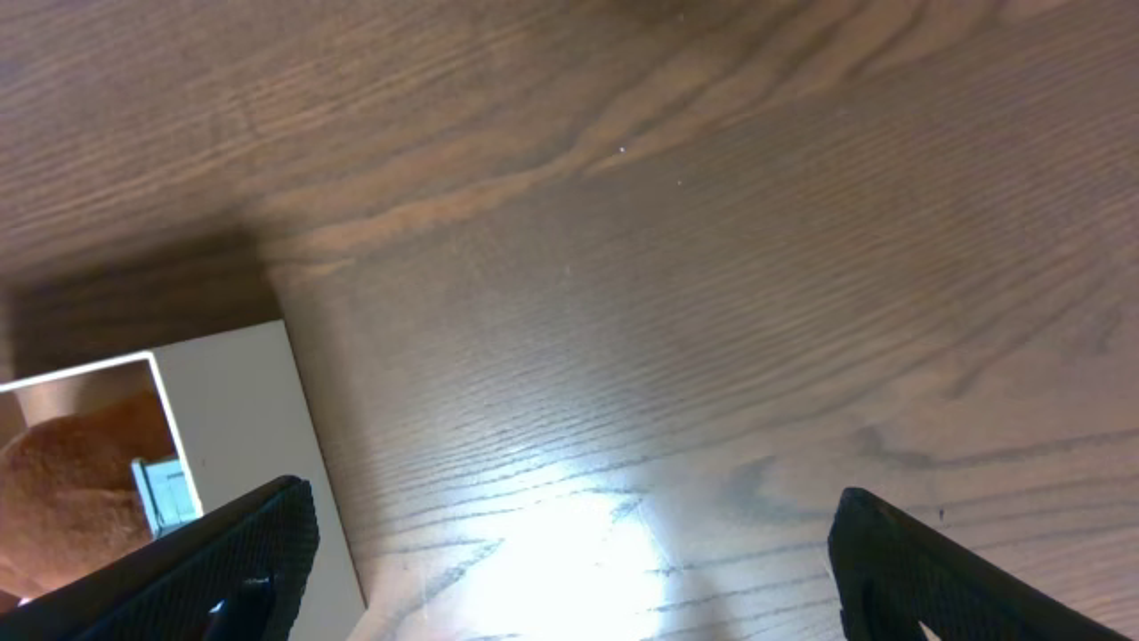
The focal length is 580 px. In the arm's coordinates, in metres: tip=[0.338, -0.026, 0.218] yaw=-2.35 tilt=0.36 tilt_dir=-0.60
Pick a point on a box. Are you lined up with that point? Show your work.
Box: at (223, 376)
Where the gripper would land: (594, 349)
Offset right in the picture: about -0.185 m
Offset up in the picture: about -0.010 m
Picture right, in the arm's axes = (cos(yaw), sin(yaw)) = (cos(-2.35), sin(-2.35)) = (-0.703, -0.711)
Picture up, in the arm's axes = (-sin(yaw), cos(yaw)) = (0.711, -0.703)
Move = offset right * picture right + offset up * picture up = -0.185 * (-0.703, -0.711) + (-0.010) * (0.711, -0.703) = (0.123, 0.139) m
New position = tip + move = (0.338, -0.026) + (0.123, 0.139) = (0.461, 0.113) m
Distance to move = sqrt(0.123^2 + 0.139^2) = 0.186 m
Lined up (within 0.02 m)? 0.186 >= 0.02, so no
